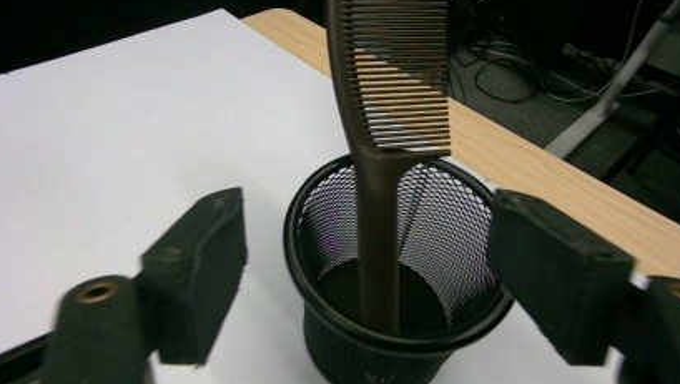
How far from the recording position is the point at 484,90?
156.3cm

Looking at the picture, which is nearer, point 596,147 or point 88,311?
point 88,311

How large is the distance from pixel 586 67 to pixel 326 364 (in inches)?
75.57

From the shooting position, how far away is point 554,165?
0.331m

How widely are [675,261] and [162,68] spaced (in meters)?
0.484

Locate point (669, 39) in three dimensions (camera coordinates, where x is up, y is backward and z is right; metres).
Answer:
(0.484, -1.142, 1.041)

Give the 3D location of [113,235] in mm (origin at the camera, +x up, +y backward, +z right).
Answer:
(-30, -244, -154)

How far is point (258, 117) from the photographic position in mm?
331

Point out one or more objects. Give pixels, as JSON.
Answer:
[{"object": "black mesh pen cup", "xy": [401, 321]}, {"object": "brown comb", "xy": [376, 157]}]

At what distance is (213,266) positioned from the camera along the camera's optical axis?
0.071 metres

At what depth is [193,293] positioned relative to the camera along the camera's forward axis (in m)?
0.062

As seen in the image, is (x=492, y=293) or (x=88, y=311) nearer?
(x=88, y=311)

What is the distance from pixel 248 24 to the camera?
0.481m

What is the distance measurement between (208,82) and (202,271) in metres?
0.340

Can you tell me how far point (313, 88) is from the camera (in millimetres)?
362

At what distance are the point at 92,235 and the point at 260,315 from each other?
13.2 centimetres

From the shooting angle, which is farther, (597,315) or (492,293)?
(492,293)

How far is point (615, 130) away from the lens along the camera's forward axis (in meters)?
1.390
